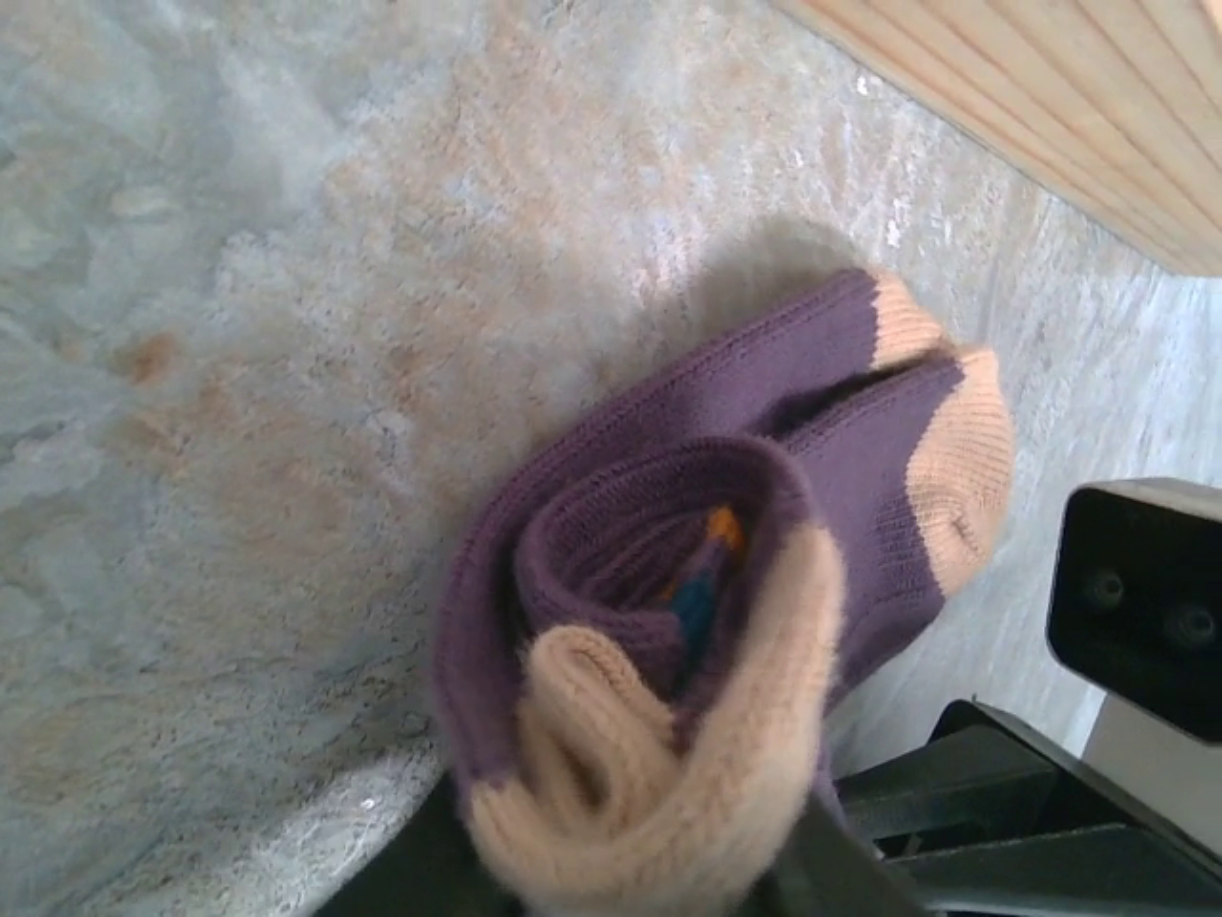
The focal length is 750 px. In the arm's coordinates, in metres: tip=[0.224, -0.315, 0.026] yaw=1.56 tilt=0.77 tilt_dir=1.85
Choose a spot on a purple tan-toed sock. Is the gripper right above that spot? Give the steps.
Purple tan-toed sock: at (621, 791)
Where the gripper would land: (528, 662)
Gap right in the image ≈ -0.017 m, after correcting for the viewing angle (in raw pixels, the point is right of the landing spot)
Gap up in the image ≈ 0.010 m, after correcting for the viewing angle (in raw pixels, the point is below the landing spot)
Image right, in the arm's axes = (cos(yaw), sin(yaw)) = (cos(1.56), sin(1.56)) = (0.011, 1.000)
Image up, in the arm's axes = (-sin(yaw), cos(yaw)) = (-1.000, 0.011)
Move = gap right × image right + gap up × image up = -0.017 × (0.011, 1.000) + 0.010 × (-1.000, 0.011) = (-0.010, -0.017) m
Goal = tip + move = (0.224, -0.315) + (-0.010, -0.017) = (0.214, -0.332) m
Length of the move = √((-0.010)² + (-0.017)²) = 0.01972 m
Lined up (within 0.02 m)? 0.01972 < 0.02, so yes
